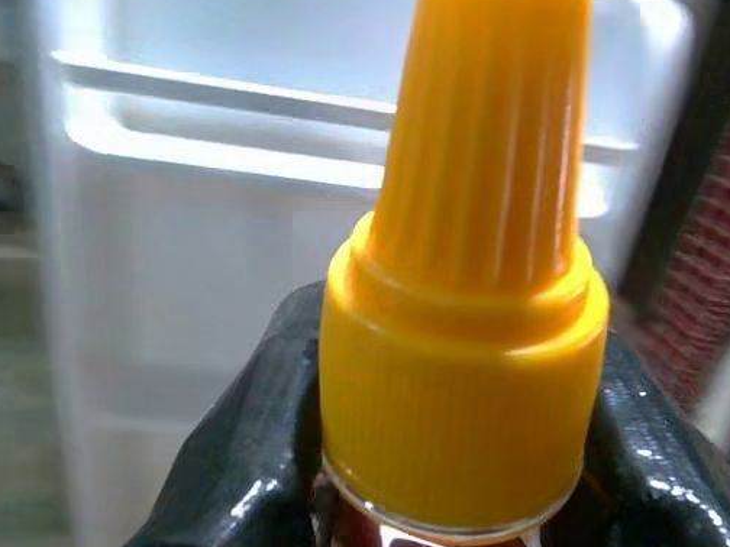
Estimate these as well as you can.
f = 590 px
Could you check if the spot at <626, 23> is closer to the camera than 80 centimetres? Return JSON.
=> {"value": true}
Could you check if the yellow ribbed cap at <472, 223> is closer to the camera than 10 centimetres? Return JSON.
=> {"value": true}
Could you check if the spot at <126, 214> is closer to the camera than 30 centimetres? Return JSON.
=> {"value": false}
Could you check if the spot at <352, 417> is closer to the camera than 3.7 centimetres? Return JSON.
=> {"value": false}
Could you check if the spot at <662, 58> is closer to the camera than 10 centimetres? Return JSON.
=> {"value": false}
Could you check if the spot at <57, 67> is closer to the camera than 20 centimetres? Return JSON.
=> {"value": false}
